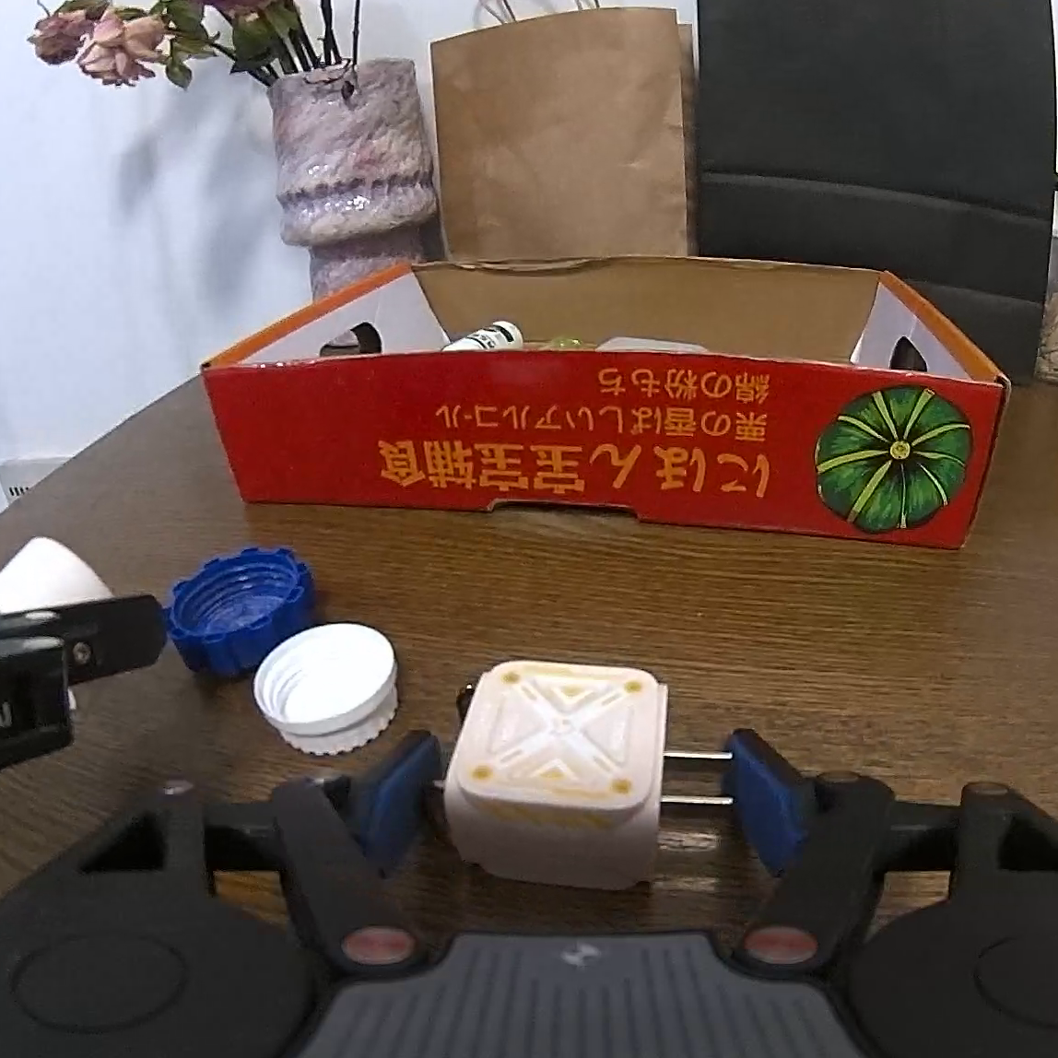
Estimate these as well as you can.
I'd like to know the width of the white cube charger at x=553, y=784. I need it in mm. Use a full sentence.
Measured across, the white cube charger at x=553, y=784 comes to 42 millimeters.
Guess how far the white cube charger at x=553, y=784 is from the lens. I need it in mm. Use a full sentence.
In this image, the depth of the white cube charger at x=553, y=784 is roughly 127 millimeters.
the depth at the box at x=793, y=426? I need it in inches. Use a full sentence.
From the lens, the box at x=793, y=426 is about 8.9 inches away.
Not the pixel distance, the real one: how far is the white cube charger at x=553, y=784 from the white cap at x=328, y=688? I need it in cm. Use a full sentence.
Measured in 3D, the distance from the white cube charger at x=553, y=784 to the white cap at x=328, y=688 is 7.9 centimeters.
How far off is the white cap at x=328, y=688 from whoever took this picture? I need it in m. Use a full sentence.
The white cap at x=328, y=688 sits 0.174 meters from the camera.
